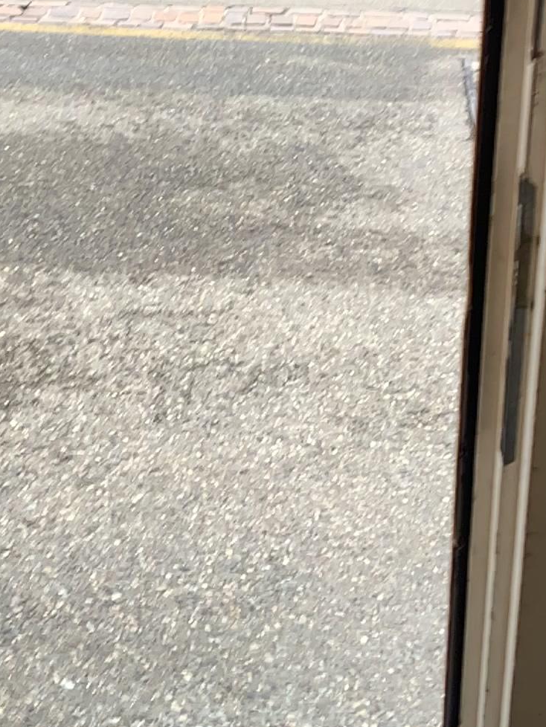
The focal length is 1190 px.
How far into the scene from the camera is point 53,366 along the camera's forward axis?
3.06 metres

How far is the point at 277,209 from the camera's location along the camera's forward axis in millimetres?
3975

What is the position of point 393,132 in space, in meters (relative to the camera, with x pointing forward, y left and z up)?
(4.62, -0.48, 0.91)

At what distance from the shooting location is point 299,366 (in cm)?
308

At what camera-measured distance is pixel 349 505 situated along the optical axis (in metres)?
2.60

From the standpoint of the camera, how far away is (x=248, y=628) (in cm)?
227

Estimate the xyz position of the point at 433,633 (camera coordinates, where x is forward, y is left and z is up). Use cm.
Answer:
(222, -29, -49)

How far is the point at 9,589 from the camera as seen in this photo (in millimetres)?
2353

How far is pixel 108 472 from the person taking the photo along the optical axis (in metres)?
2.68

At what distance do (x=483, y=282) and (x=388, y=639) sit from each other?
1532 mm

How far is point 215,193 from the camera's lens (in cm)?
409

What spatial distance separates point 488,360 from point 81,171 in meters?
3.58

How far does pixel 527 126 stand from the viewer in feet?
2.35

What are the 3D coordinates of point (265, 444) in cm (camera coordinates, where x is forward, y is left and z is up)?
(278, 2, -18)
